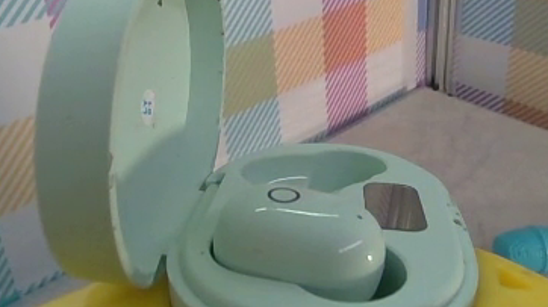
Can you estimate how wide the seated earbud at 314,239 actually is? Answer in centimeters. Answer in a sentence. The breadth of the seated earbud at 314,239 is about 1.2 cm.
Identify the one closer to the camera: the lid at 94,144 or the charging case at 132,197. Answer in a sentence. Of the charging case at 132,197 and the lid at 94,144, the one nearer the lens is the lid.
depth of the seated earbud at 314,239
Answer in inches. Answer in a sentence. The seated earbud at 314,239 is at a depth of 2.7 in.
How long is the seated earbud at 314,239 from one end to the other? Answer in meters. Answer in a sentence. In the real world, the longest dimension of the seated earbud at 314,239 is about 0.020 m.
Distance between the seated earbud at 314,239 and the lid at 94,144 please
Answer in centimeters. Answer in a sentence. The direct distance between the seated earbud at 314,239 and the lid at 94,144 works out to 2.7 cm.
